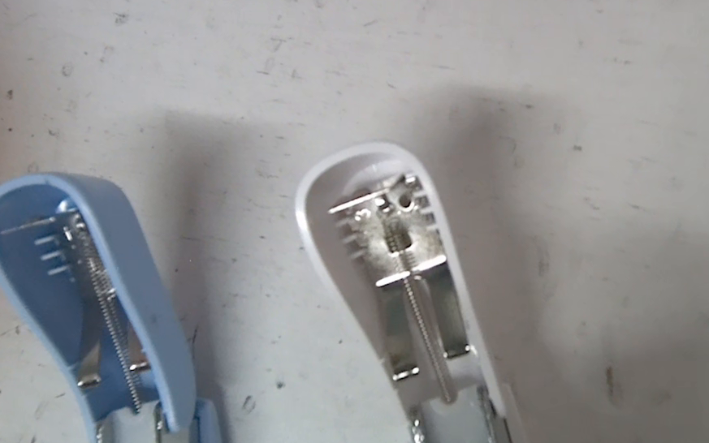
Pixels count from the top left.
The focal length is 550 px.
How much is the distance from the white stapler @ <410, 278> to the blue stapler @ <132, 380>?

2.9 inches

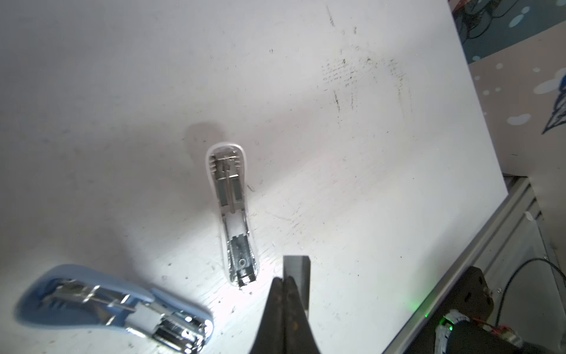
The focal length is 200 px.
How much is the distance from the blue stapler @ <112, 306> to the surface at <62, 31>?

6.8 inches

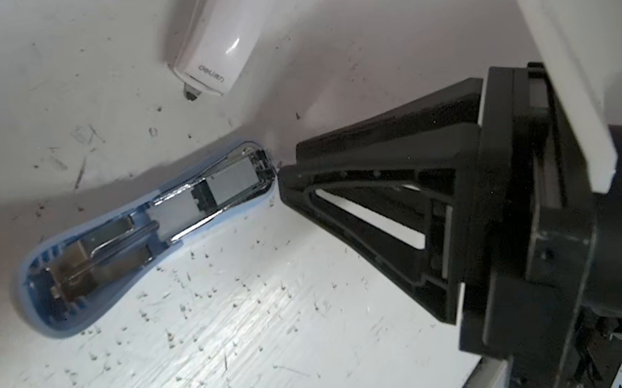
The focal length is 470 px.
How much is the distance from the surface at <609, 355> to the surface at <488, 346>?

10.2 inches

